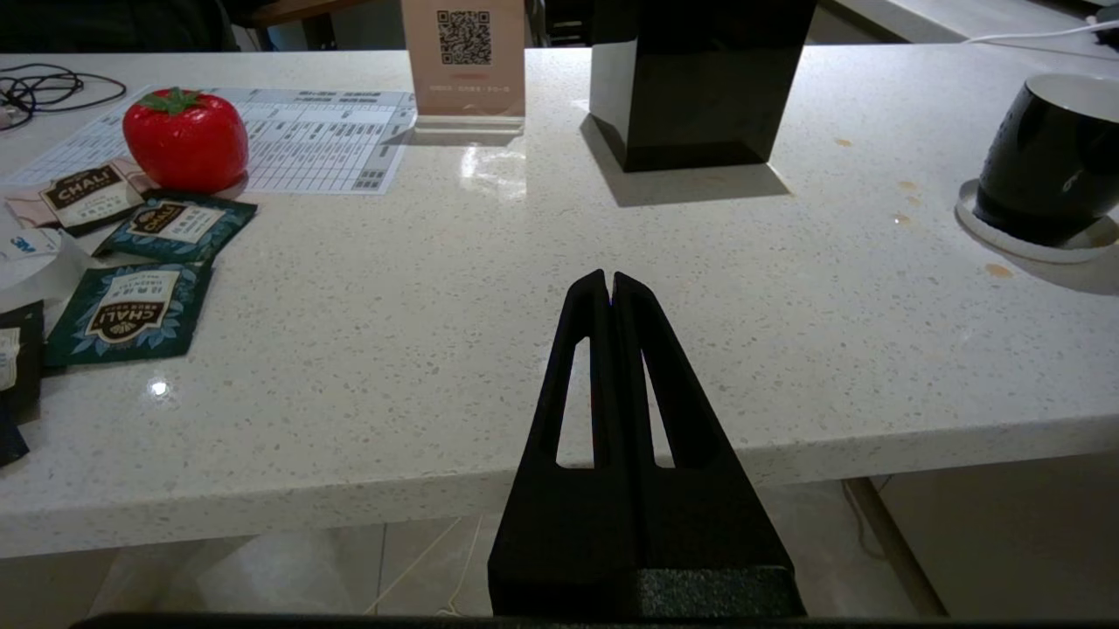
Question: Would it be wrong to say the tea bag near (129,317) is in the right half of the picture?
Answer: yes

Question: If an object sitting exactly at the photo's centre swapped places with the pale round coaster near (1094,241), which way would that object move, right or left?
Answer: right

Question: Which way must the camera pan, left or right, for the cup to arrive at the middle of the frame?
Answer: right

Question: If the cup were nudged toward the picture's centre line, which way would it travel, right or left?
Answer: left

